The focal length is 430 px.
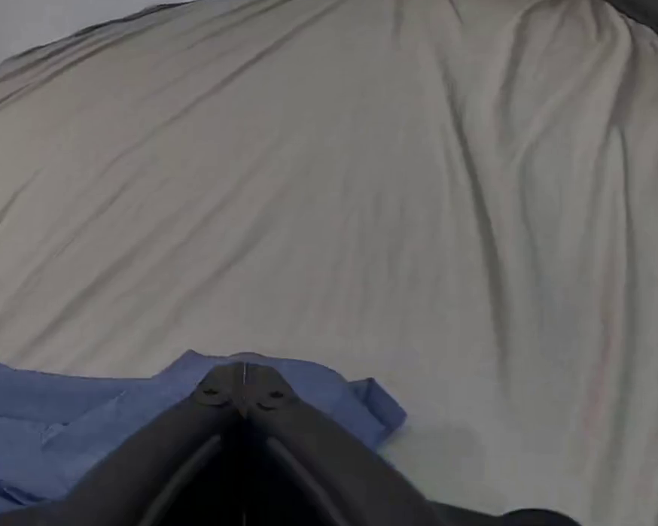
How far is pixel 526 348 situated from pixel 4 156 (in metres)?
0.855

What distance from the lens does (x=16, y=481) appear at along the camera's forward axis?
0.769 feet

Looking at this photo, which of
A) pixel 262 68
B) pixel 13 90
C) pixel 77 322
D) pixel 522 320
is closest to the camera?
pixel 522 320

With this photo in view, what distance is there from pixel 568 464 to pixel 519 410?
54mm

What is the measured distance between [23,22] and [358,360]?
1630mm

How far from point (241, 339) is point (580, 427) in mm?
264

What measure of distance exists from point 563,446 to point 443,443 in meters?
0.084

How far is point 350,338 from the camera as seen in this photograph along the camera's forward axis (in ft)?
1.086

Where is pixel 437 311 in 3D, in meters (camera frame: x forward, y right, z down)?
(0.336, 0.087, 0.039)

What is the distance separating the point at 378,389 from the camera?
28.1 cm

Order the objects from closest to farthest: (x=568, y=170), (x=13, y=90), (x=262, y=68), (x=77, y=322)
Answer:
(x=77, y=322) → (x=568, y=170) → (x=262, y=68) → (x=13, y=90)

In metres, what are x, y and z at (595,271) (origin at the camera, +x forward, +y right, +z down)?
(0.332, 0.232, 0.015)

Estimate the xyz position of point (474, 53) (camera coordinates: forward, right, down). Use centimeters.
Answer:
(60.7, 24.5, -31.8)

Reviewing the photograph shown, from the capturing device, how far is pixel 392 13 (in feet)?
2.526

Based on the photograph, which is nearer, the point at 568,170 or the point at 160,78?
the point at 568,170

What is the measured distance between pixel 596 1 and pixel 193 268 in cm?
98.7

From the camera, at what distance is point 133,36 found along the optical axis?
0.967 meters

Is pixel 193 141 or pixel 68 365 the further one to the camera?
pixel 193 141

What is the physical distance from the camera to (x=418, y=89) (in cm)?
55.3

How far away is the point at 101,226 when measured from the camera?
1.487 ft

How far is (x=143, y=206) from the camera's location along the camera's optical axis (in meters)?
0.469

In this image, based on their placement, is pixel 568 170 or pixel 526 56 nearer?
pixel 568 170

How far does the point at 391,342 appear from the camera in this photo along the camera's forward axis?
0.324m
